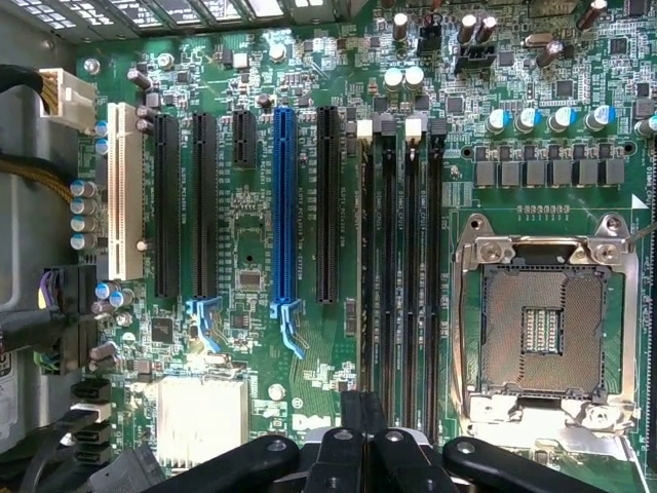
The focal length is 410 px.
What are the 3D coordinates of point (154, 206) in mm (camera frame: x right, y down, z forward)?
(-86, -22, 200)

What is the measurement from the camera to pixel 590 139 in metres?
0.174

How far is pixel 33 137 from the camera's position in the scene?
0.197 metres

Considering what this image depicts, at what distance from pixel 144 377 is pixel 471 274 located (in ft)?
0.567

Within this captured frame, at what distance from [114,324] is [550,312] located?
8.45 inches

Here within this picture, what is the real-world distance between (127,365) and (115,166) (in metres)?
0.102

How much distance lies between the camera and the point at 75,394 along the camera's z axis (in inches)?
8.15

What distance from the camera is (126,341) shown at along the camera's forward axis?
212mm

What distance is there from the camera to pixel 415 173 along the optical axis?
0.182 meters

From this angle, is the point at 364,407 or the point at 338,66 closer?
the point at 364,407

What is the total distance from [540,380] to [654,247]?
0.074 metres

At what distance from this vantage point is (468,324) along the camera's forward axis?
18.3 cm

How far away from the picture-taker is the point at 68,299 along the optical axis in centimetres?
19.5

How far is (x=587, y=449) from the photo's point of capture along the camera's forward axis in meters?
0.165

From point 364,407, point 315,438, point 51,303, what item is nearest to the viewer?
point 315,438

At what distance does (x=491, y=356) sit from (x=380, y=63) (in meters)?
0.144

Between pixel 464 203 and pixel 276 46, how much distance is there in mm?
116

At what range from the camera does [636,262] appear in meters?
0.170

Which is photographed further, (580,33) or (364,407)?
(580,33)

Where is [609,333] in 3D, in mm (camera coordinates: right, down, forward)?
(123, 36, 174)

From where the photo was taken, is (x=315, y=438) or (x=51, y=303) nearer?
(x=315, y=438)

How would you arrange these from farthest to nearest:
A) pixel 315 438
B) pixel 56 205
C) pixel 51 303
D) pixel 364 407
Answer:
pixel 56 205 > pixel 51 303 > pixel 364 407 > pixel 315 438

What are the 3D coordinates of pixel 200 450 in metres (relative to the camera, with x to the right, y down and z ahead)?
(-0.063, 0.099, 0.199)
